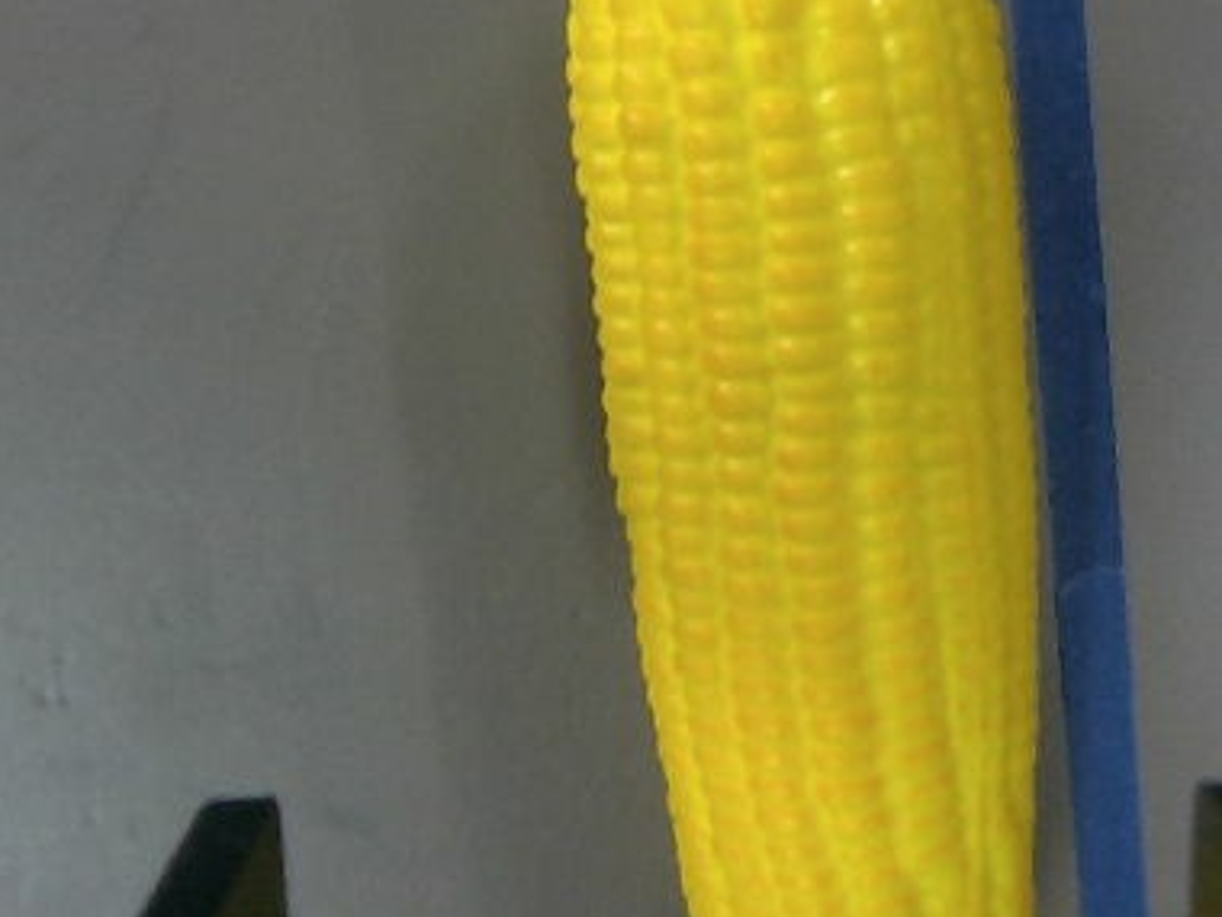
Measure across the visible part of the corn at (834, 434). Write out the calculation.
Real size ≈ 4.9 cm
Edge pixels: (611, 453), (1031, 419)
Size in pixels = sqrt((1031 - 611)^2 + (453 - 419)^2) = 421 px
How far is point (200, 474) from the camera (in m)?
0.201
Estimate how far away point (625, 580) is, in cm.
20.6
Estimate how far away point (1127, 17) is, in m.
0.201
